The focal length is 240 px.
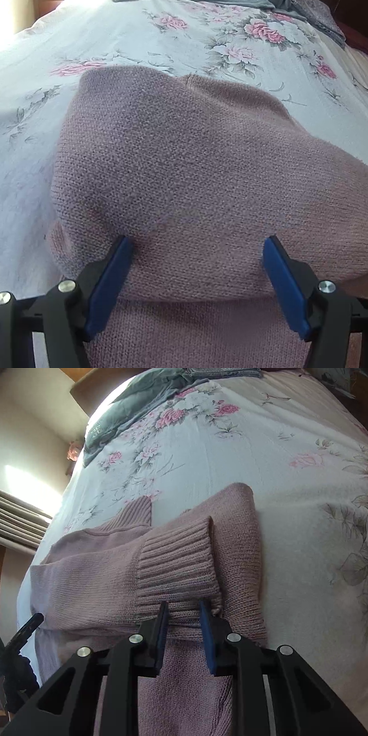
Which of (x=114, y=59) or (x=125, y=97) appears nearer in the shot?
(x=125, y=97)

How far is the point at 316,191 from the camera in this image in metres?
0.146

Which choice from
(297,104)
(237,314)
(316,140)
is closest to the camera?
(237,314)

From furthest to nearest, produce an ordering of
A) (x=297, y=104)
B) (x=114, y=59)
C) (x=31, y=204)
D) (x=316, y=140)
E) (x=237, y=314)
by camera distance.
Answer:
(x=297, y=104) → (x=114, y=59) → (x=316, y=140) → (x=31, y=204) → (x=237, y=314)

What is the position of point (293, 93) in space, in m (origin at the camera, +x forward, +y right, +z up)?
(0.504, 0.263, 0.221)

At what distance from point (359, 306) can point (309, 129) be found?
436 mm

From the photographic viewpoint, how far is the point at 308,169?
15.6 centimetres

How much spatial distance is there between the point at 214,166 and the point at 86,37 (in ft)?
1.706

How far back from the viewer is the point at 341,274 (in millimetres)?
120

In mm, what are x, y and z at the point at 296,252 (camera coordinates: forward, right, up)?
(124, 65, -40)

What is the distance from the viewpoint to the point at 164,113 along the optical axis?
0.142m

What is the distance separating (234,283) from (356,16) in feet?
6.053

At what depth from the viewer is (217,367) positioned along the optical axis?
0.103m

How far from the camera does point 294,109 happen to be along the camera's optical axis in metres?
0.461

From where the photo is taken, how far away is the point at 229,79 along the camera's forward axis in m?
0.495

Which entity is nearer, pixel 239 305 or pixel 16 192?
pixel 239 305

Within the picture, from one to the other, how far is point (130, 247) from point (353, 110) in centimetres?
70.9

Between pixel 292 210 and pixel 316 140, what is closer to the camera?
pixel 292 210

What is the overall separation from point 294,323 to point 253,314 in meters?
0.058

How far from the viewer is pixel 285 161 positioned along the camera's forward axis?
0.156 meters

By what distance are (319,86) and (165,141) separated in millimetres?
634

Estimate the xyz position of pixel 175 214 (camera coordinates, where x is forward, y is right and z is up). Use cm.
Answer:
(12.3, -0.5, -1.6)

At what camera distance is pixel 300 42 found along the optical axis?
0.664 meters
